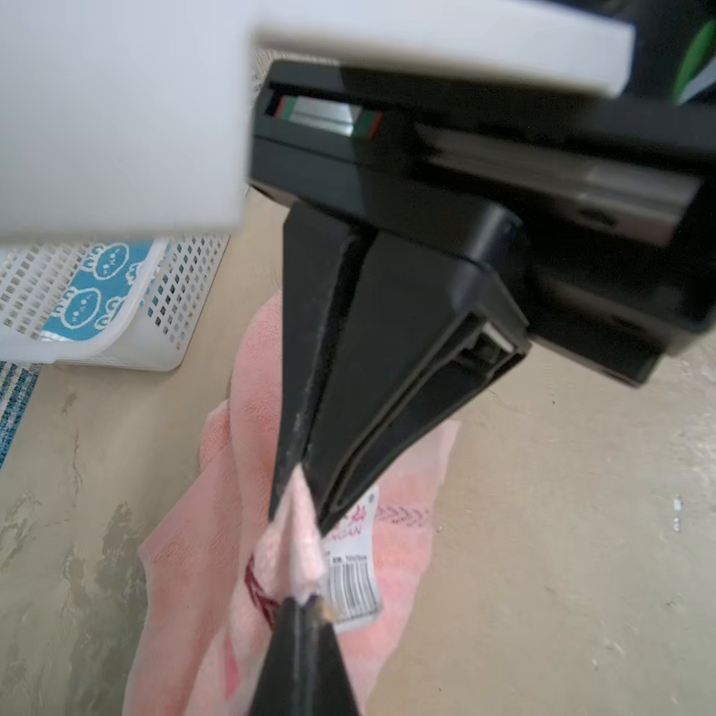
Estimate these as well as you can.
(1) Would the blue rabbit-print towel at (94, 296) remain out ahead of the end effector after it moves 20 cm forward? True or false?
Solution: true
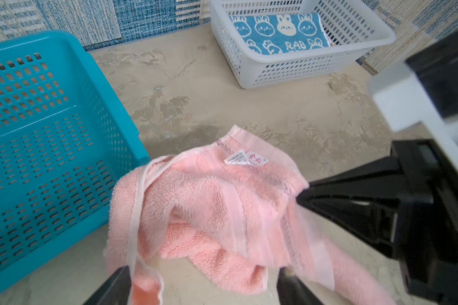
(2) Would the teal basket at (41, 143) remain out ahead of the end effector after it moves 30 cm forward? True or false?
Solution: false
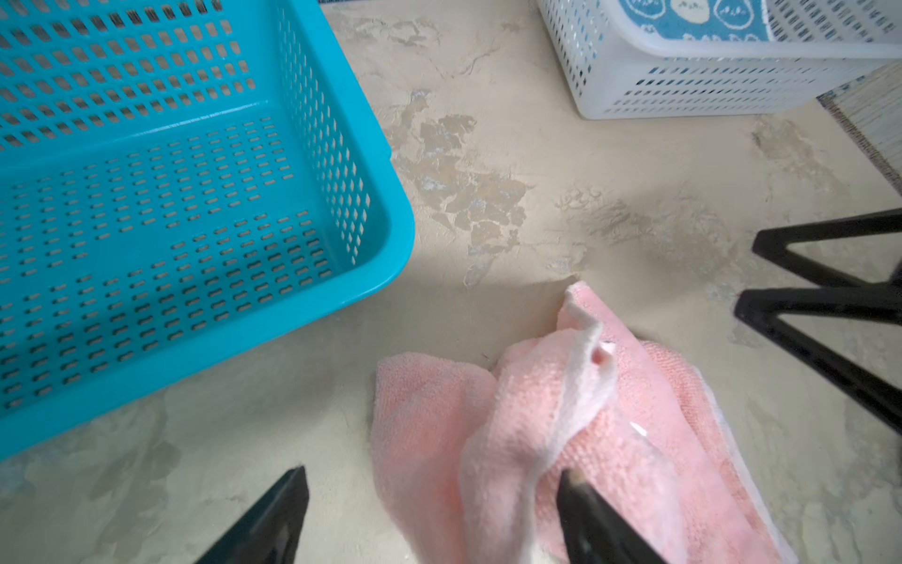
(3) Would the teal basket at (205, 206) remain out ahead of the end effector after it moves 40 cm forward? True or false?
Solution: false
